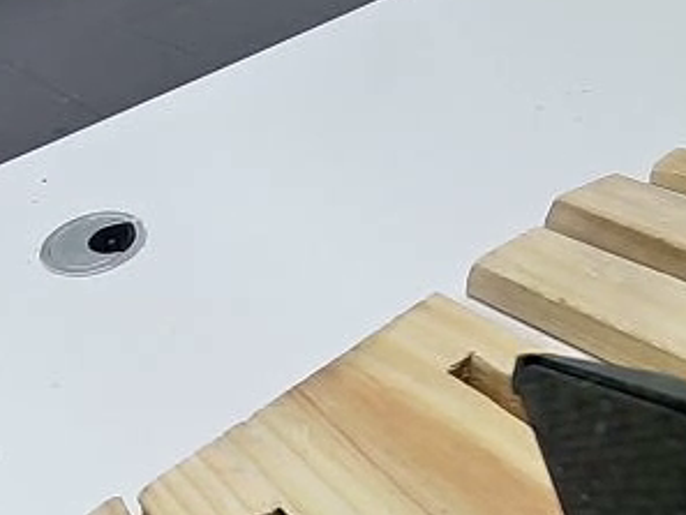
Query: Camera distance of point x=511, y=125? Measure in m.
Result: 0.477 meters.
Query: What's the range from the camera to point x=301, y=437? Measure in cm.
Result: 23.8 centimeters.
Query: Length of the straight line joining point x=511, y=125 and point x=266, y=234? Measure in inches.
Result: 7.0 inches.
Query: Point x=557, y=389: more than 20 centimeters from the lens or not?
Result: No.
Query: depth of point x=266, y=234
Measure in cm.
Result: 39.7 centimeters.
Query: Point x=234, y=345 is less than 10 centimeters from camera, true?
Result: No.
